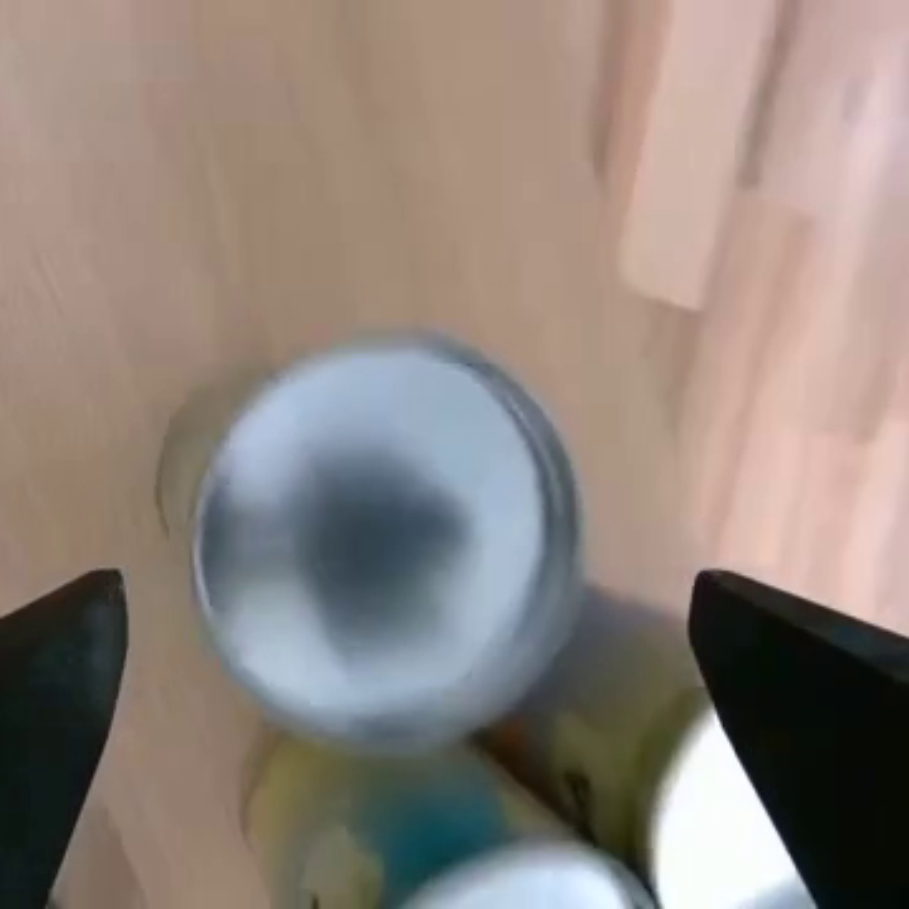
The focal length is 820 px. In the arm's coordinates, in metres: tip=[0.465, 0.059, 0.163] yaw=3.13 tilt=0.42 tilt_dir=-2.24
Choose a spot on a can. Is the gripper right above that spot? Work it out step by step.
Can: pixel (382, 521)
Where the gripper would land: (380, 575)
Gap right in the image ≈ 0.000 m
Gap up in the image ≈ 0.009 m
Image right, in the arm's axes = (cos(yaw), sin(yaw)) = (cos(3.13), sin(3.13)) = (-1.000, 0.012)
Image up, in the arm's axes = (-sin(yaw), cos(yaw)) = (-0.012, -1.000)
Move = gap right · image right + gap up · image up = 0.000 · (-1.000, 0.012) + 0.009 · (-0.012, -1.000) = (0.000, -0.009) m
New position = tip + move = (0.465, 0.059) + (0.000, -0.009) = (0.465, 0.050) m
Distance to move = √(0.000² + (-0.009)²) = 0.009 m
Lined up (within 0.02 m)? 0.009 < 0.02, so yes
